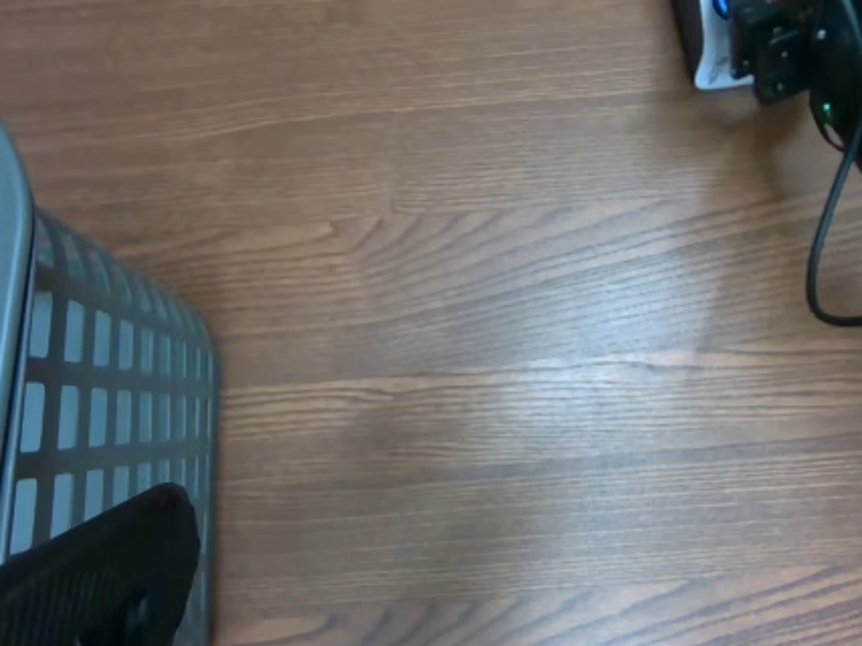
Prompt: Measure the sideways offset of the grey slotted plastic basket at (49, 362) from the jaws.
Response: It's 0.189 m left.

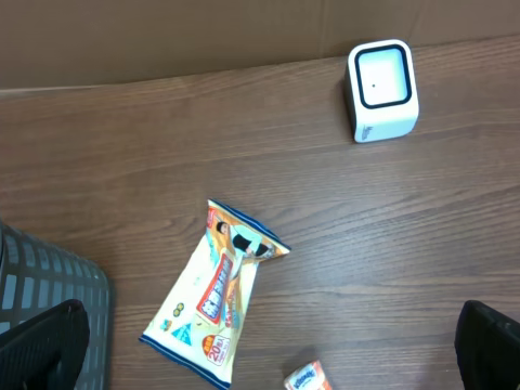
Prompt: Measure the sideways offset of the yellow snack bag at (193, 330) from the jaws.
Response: It's 0.095 m left.

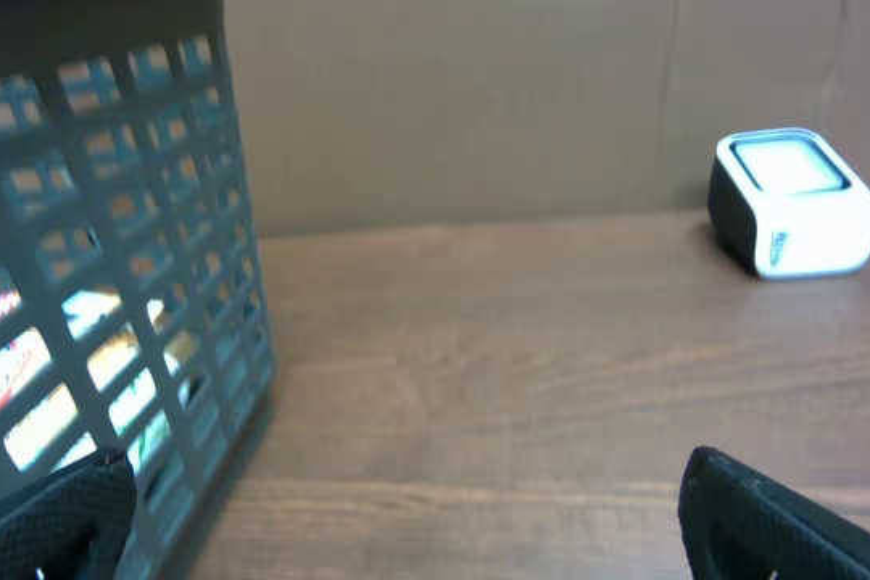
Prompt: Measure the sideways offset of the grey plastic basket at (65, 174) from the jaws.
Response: It's 0.112 m left.

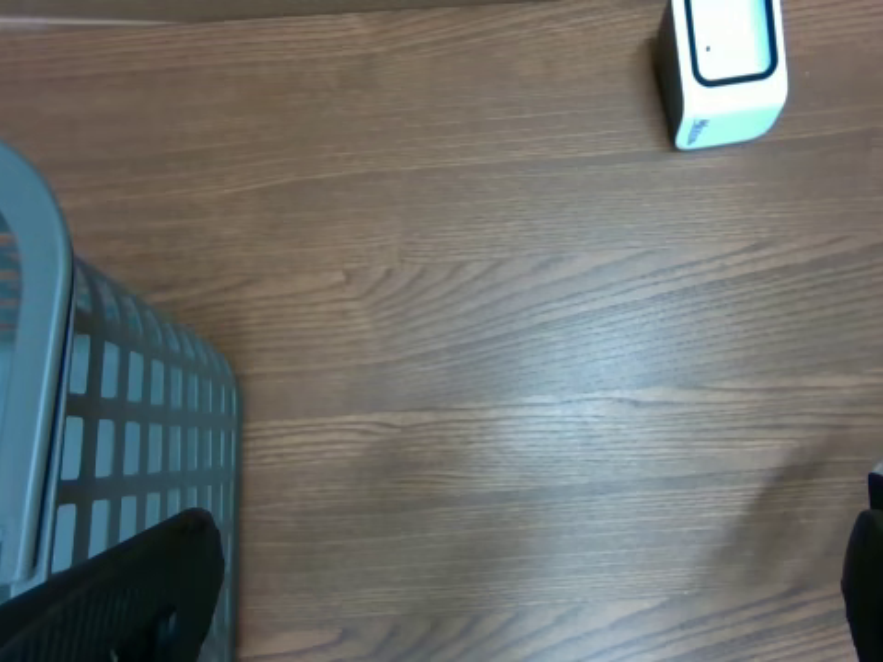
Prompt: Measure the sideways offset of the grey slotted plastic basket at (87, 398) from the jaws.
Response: It's 0.189 m left.

